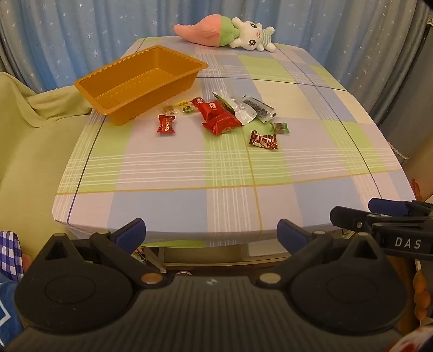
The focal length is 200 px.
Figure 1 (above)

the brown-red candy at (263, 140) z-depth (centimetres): 36.3
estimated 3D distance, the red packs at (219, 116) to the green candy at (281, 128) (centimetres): 12.8
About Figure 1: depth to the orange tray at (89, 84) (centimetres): 40.5
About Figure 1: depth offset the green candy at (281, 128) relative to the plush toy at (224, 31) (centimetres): -19.8
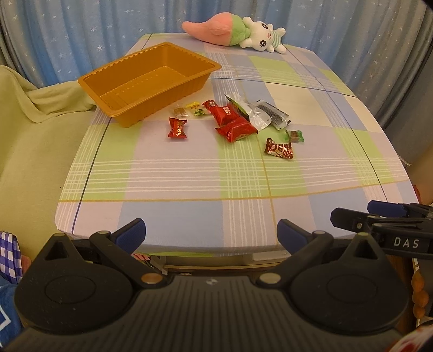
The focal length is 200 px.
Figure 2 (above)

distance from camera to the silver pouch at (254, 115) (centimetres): 38.8
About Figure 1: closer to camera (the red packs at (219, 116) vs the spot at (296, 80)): red packs at (219, 116)
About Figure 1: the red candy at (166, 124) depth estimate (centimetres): 36.8
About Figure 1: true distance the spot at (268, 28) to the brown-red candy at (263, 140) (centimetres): 59.5
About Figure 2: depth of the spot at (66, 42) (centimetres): 68.6
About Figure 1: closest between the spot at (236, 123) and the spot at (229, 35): spot at (236, 123)
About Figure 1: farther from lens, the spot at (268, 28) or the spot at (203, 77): spot at (268, 28)
